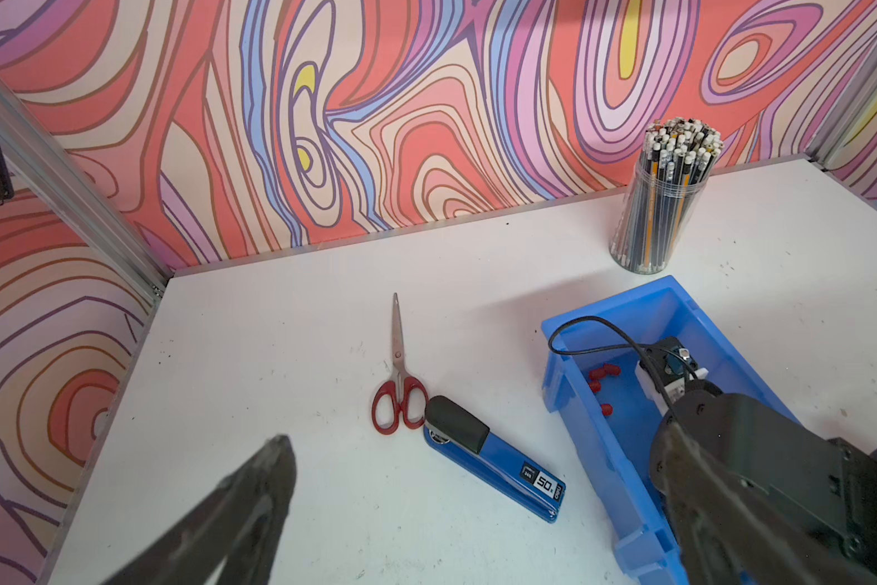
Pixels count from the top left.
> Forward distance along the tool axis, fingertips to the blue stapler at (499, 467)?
6 in
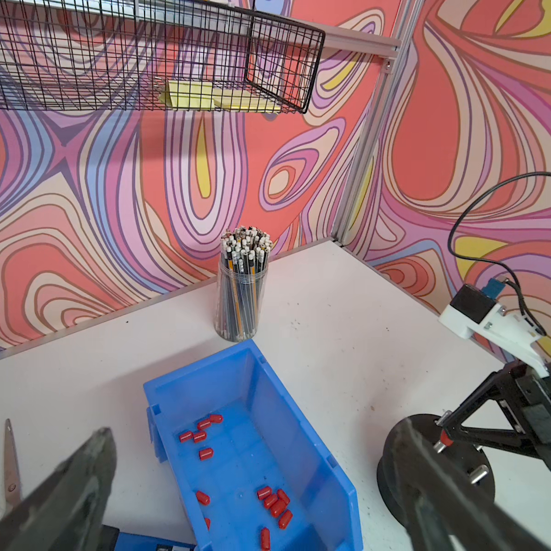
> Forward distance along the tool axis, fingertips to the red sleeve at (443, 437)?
7 in
